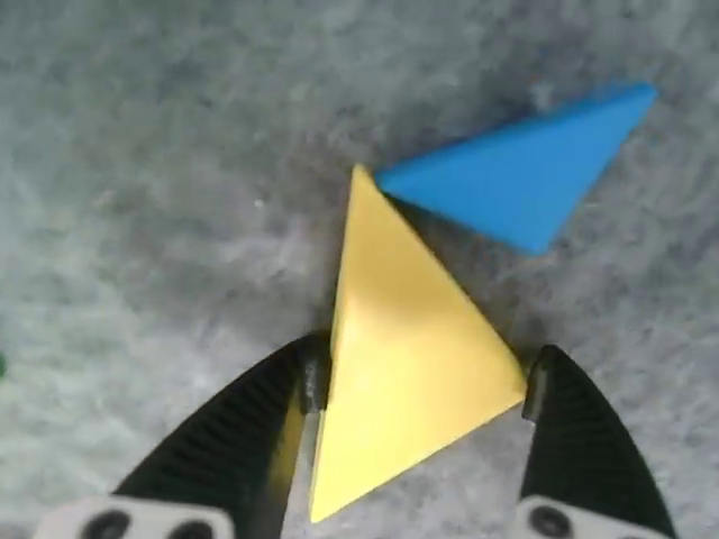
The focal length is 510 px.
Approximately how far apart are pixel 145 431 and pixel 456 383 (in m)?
0.08

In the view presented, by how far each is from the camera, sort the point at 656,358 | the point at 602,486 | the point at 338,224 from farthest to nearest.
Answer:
the point at 656,358
the point at 338,224
the point at 602,486

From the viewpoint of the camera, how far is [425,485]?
14.5 cm

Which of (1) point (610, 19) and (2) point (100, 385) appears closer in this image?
(1) point (610, 19)

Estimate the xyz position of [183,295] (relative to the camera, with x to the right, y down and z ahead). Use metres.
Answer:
(-0.037, 0.007, 0.110)

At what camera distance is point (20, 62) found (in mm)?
85

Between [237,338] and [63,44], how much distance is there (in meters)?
0.07

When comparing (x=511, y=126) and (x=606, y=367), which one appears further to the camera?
(x=606, y=367)

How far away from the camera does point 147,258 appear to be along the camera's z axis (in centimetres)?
10.5

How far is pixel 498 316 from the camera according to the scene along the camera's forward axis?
114 millimetres

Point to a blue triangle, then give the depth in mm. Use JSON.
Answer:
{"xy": [522, 168], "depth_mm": 88}

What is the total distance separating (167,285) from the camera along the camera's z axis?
0.11m

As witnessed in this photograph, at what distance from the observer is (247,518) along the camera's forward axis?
0.249 feet

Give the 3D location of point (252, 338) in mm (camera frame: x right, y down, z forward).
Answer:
(-23, 17, 116)

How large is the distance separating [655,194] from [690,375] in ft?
0.18

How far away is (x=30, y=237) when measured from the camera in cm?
10.2

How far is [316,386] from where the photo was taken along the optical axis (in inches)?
4.31

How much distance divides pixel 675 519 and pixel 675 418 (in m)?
0.05
